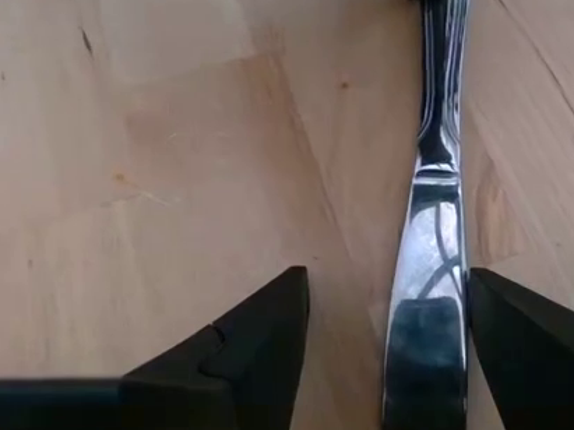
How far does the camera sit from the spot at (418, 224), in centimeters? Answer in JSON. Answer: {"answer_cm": 9.4}
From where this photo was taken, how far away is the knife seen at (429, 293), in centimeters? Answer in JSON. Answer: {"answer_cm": 9.0}
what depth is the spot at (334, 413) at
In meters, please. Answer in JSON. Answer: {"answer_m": 0.089}
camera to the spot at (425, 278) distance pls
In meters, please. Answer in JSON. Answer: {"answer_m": 0.091}
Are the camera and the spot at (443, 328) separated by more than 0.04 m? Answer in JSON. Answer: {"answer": true}
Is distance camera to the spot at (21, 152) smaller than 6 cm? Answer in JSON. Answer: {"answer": false}
